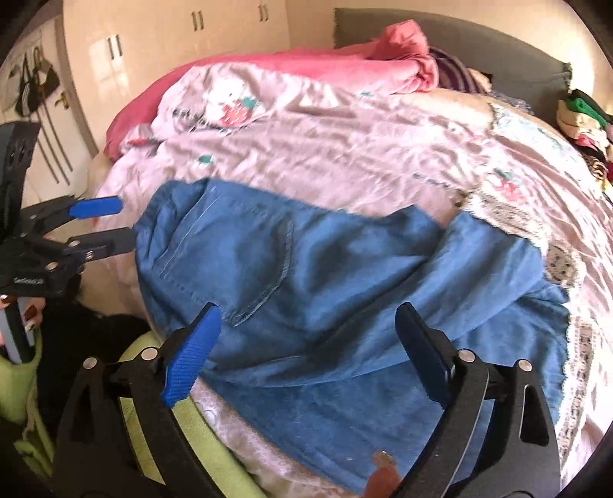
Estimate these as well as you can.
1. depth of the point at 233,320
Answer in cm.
17.0 cm.
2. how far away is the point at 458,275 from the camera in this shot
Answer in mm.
155 mm.
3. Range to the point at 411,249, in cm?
19.2 cm.
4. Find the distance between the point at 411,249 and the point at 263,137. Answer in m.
0.326 m.
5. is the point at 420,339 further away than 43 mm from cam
Yes.
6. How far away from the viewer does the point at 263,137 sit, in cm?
39.0 cm.
